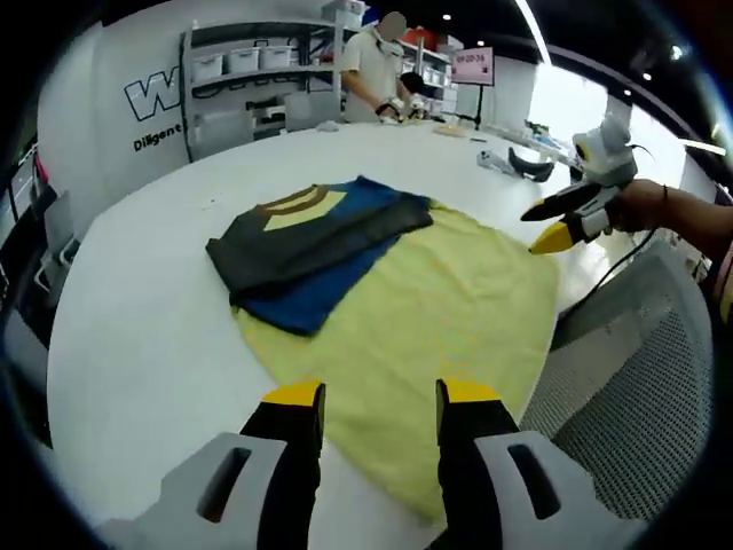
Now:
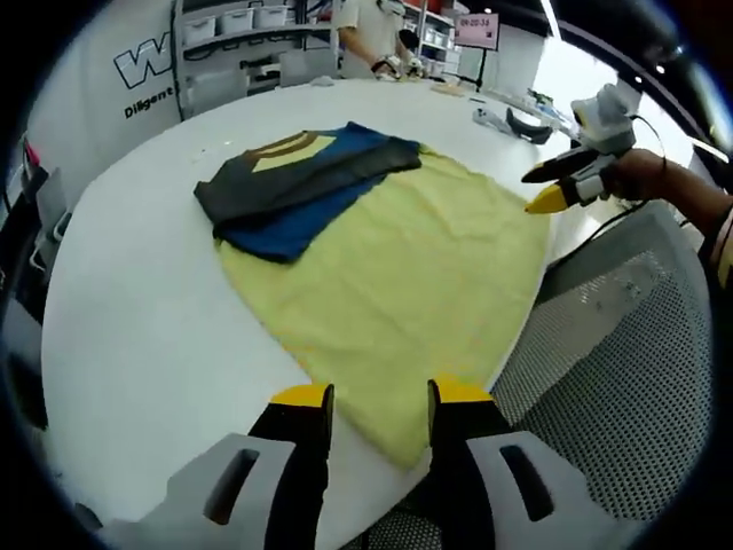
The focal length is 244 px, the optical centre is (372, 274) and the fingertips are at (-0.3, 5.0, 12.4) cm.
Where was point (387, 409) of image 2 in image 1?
[411, 472]
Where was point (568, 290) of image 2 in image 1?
[579, 338]
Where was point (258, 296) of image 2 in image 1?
[281, 368]
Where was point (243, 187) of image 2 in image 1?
[256, 248]
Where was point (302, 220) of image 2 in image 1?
[320, 290]
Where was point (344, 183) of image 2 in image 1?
[359, 247]
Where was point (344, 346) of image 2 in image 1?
[366, 417]
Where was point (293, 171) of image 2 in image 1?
[307, 231]
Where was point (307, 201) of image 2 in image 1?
[323, 267]
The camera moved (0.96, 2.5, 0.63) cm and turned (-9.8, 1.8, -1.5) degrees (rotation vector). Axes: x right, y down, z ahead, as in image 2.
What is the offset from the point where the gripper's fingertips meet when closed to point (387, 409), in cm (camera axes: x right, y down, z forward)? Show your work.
Match in image 1: (411, 472)
Lens distortion: too large to triangulate
Depth ≈ 13.8 cm
Right of the camera ≈ 1.0 cm
Down from the camera ≈ 8.6 cm
From the fingertips = (right, down, depth) - fingertips = (1.0, 8.6, 13.8) - (-0.3, 5.0, 12.4) = (1.3, 3.6, 1.4) cm
Between the fingers? no
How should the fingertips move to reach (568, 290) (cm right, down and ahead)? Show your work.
Match in image 1: (579, 338)
Lens distortion: too large to triangulate
Depth ≈ 19.6 cm
Right of the camera ≈ 20.8 cm
Down from the camera ≈ 1.7 cm
From the fingertips = (right, down, depth) - fingertips = (20.8, 1.7, 19.6) - (-0.3, 5.0, 12.4) = (21.1, -3.3, 7.2) cm
Between the fingers? no
